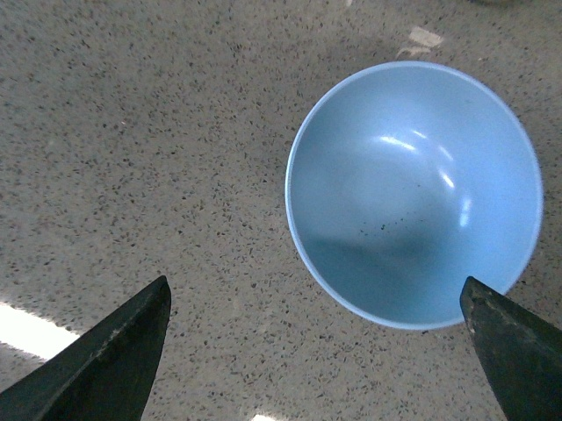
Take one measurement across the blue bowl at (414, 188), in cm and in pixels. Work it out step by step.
Real size ≈ 13.3 cm
Edge pixels: (414, 61), (414, 328)
Apparent size = 328 - 61 = 267 px
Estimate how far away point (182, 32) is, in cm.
22.3
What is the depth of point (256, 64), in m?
0.227
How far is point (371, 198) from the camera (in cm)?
22.9
